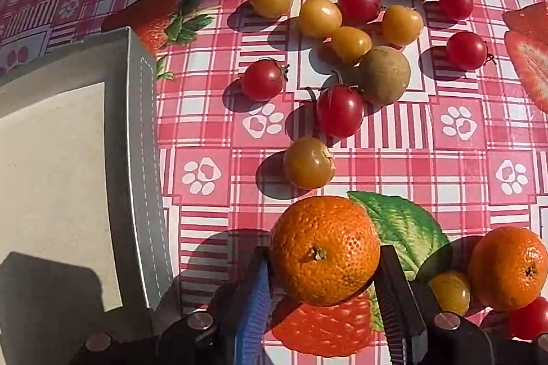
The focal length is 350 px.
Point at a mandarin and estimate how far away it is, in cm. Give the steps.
Location: (325, 244)
Endpoints: (269, 250), (380, 250)
Size in the image = 380 − 269 = 111 px
Real size ≈ 3.6 cm
Distance = focal length × real size / size in the image = 350 × 3.6 / 111 = 11.4 cm
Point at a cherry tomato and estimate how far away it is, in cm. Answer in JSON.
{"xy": [534, 318], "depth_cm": 13.2}
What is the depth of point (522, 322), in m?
0.14
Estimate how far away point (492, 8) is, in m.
0.18
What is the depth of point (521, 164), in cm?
16.5
